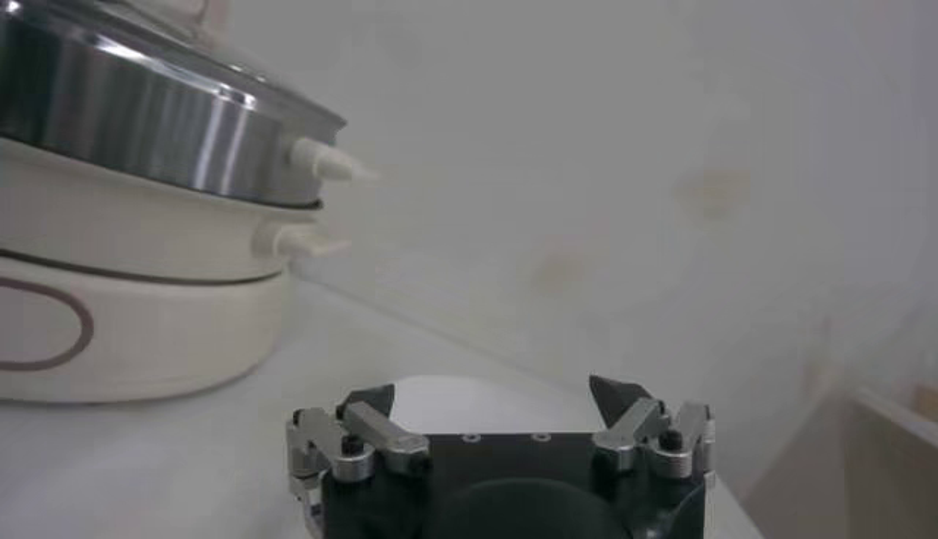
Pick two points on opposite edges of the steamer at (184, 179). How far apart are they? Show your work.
Physical size ≈ 22.6 cm
Endpoints: (184, 31), (184, 393)
Size in pixels = 393 - 31 = 362 px
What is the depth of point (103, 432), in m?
0.285
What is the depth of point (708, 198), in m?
0.623
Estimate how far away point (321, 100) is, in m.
0.665
